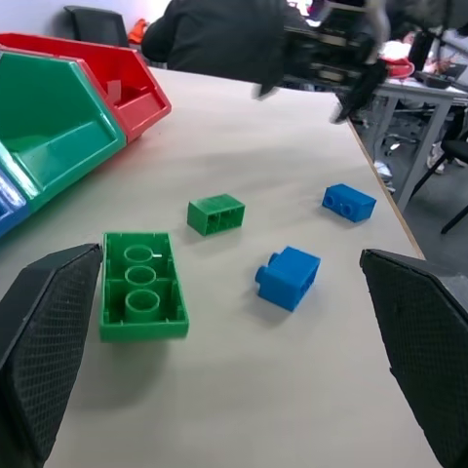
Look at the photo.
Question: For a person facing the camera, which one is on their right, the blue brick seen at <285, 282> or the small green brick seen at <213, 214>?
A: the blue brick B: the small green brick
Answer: B

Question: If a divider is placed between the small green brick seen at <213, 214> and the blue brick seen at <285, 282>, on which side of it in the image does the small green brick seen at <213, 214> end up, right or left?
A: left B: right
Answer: A

